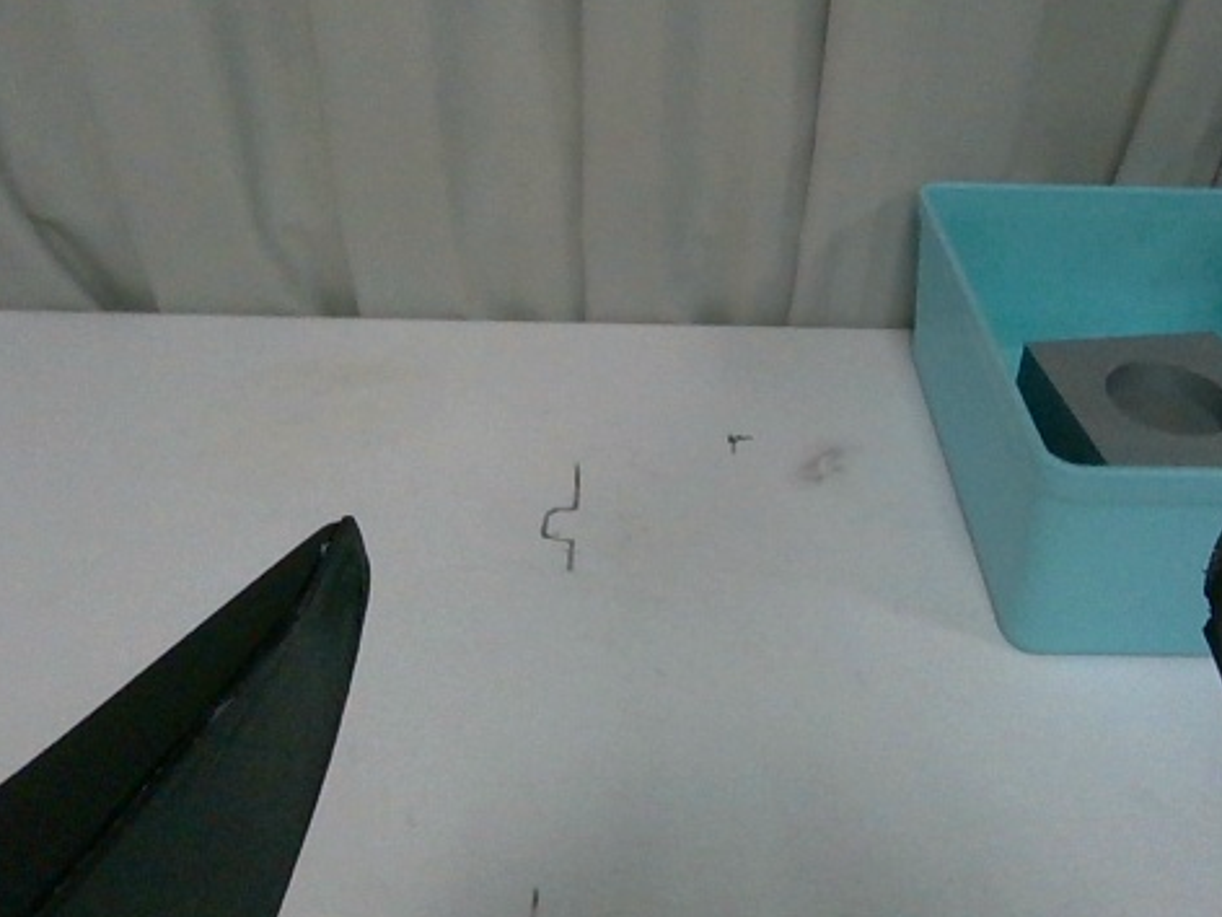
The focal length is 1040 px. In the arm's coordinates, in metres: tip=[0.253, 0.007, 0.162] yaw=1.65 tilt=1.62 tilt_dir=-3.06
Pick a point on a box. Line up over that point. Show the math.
Box: pixel (1091, 547)
Spot straight below the gripper: below the image
Offset right in the image: about 0.149 m
Offset up in the image: about 0.209 m
Image right, in the arm's axes = (cos(yaw), sin(yaw)) = (cos(1.65), sin(1.65)) = (-0.079, 0.997)
Image up, in the arm's axes = (-sin(yaw), cos(yaw)) = (-0.997, -0.079)
Move = offset right * image right + offset up * image up = 0.149 * (-0.079, 0.997) + 0.209 * (-0.997, -0.079) = (-0.220, 0.132) m
Goal = tip + move = (0.253, 0.007) + (-0.220, 0.132) = (0.033, 0.139) m
Length of the move = sqrt((-0.220)^2 + 0.132^2) = 0.257 m
Lined up before the move (within 0.02 m)? 0.257 >= 0.02, so no
